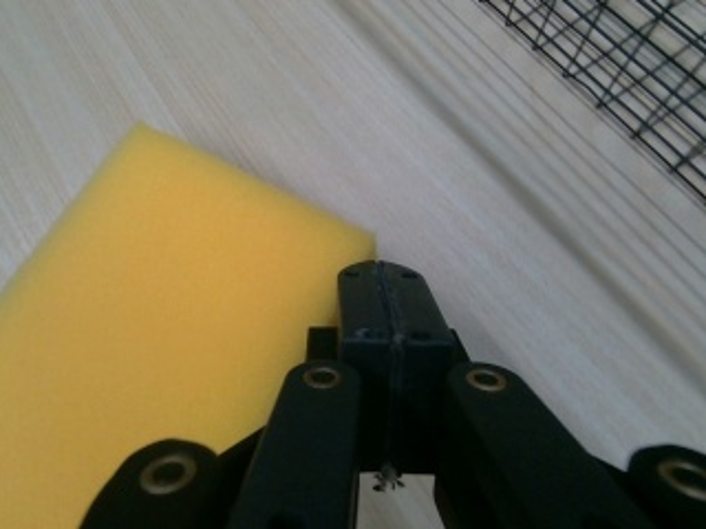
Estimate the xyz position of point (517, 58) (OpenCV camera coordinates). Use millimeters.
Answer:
(51, -65, 152)

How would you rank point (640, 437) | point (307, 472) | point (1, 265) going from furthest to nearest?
point (1, 265), point (640, 437), point (307, 472)

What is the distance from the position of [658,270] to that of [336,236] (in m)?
0.09

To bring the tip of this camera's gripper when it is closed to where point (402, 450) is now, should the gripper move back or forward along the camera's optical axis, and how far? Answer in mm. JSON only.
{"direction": "back", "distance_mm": 34}

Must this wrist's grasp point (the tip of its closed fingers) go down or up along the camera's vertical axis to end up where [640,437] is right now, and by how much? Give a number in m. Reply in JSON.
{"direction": "down", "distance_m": 0.033}

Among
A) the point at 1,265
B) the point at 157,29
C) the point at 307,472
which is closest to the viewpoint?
the point at 307,472

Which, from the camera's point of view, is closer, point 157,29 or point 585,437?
point 585,437

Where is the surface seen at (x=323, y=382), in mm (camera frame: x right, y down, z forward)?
(-5, 18, 73)

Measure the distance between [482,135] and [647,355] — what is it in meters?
0.07

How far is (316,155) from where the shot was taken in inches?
5.74

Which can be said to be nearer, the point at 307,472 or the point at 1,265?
the point at 307,472

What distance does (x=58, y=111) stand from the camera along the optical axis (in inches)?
6.16

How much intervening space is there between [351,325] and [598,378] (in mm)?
77

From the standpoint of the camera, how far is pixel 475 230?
5.35 inches

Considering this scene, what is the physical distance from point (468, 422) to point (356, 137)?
0.341 ft

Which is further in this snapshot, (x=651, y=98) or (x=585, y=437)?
(x=651, y=98)

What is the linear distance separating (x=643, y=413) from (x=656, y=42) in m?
0.11

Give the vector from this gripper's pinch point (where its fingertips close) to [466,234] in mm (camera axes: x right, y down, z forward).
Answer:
(29, -17, 23)

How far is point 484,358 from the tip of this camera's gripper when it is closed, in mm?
37

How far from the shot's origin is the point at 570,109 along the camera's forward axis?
0.15m

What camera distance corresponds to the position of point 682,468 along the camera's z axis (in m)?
0.06

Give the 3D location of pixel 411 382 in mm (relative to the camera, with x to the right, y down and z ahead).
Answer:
(9, 19, 77)

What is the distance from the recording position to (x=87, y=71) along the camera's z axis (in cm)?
16.1

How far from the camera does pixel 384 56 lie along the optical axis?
15.6 centimetres

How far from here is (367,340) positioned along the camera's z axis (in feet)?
0.25

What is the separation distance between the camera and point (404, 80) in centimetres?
15.2

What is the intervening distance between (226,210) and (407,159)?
0.06 meters
